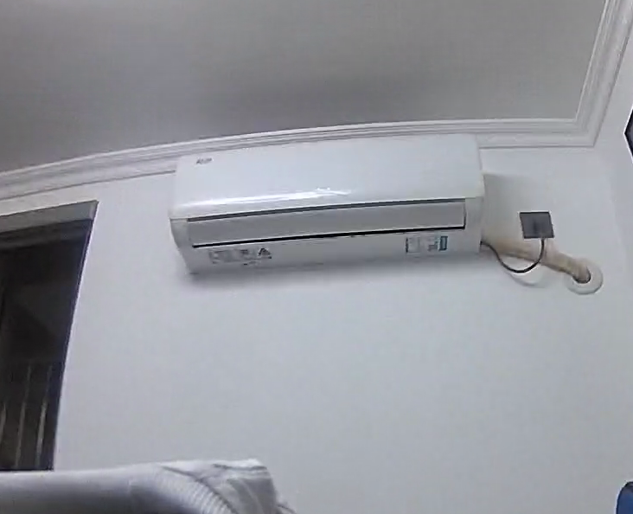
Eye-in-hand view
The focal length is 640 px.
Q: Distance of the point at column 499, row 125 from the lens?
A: 1777 mm.
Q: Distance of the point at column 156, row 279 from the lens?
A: 1746 mm.
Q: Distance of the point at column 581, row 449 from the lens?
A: 1342 mm.
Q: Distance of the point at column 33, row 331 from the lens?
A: 1858 mm.
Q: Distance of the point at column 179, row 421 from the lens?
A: 1535 mm.
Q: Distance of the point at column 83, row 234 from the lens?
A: 1986 mm.
